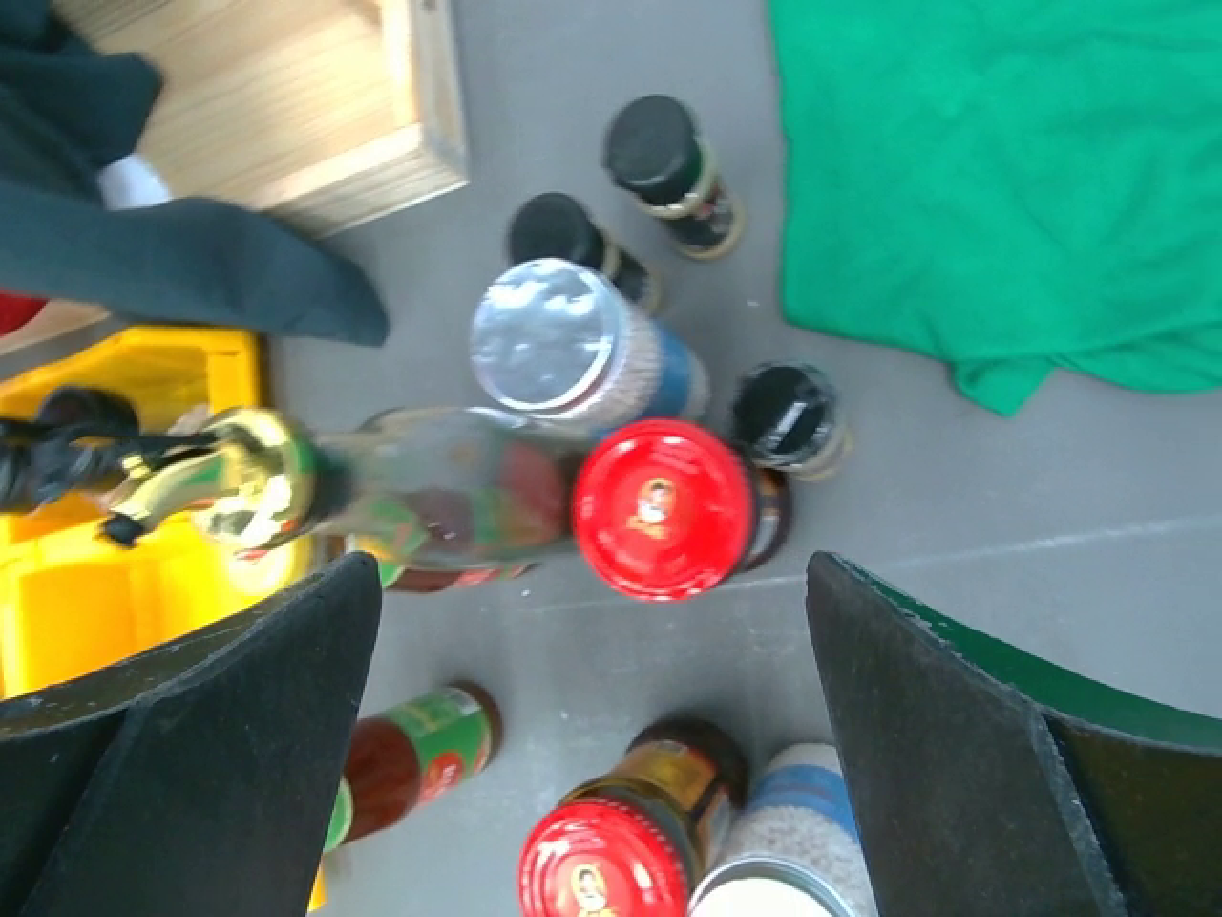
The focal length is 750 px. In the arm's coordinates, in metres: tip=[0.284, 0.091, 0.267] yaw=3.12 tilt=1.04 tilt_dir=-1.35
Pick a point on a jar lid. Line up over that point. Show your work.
Jar lid: at (663, 497)
Going straight down, the gripper lands at: (725, 560)
Gap right in the image ≈ -0.022 m
Gap up in the image ≈ 0.023 m
Image right, in the arm's axes = (cos(yaw), sin(yaw)) = (cos(3.12), sin(3.12)) = (-1.000, 0.022)
Image up, in the arm's axes = (-sin(yaw), cos(yaw)) = (-0.022, -1.000)
Move = gap right × image right + gap up × image up = -0.022 × (-1.000, 0.022) + 0.023 × (-0.022, -1.000) = (0.021, -0.023) m
Target = tip + move = (0.284, 0.091) + (0.021, -0.023) = (0.305, 0.068) m
Length of the move = √(0.021² + (-0.023)²) = 0.031 m
Already lined up (within 0.02 m)? 0.031 ≥ 0.02, so no
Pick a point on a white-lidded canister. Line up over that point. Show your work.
White-lidded canister: at (791, 860)
Going straight down, the gripper lands at: (725, 560)
Gap right in the image ≈ 0.019 m
Gap up in the image ≈ -0.099 m
Image right, in the arm's axes = (cos(yaw), sin(yaw)) = (cos(3.12), sin(3.12)) = (-1.000, 0.022)
Image up, in the arm's axes = (-sin(yaw), cos(yaw)) = (-0.022, -1.000)
Move = gap right × image right + gap up × image up = 0.019 × (-1.000, 0.022) + (-0.099) × (-0.022, -1.000) = (-0.017, 0.099) m
Target = tip + move = (0.284, 0.091) + (-0.017, 0.099) = (0.267, 0.190) m
Length of the move = √((-0.017)² + 0.099²) = 0.100 m
Already lined up (within 0.02 m)? 0.100 ≥ 0.02, so no
